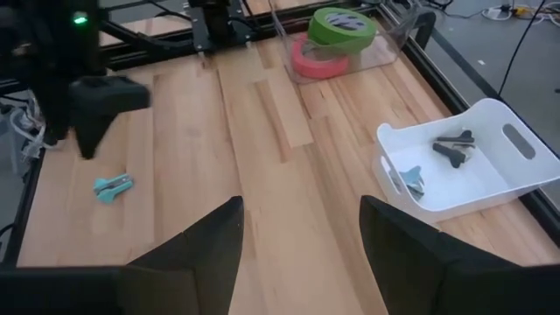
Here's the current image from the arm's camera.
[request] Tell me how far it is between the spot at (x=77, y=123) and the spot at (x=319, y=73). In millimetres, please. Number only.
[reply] 417
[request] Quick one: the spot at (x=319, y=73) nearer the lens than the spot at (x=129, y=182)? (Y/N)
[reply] N
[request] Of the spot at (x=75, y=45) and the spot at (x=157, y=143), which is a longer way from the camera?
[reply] spot at (x=157, y=143)
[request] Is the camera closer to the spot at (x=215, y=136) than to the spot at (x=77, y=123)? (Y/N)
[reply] N
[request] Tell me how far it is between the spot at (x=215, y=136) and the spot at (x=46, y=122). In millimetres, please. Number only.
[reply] 244
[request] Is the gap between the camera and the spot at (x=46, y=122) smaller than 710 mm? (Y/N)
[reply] Y
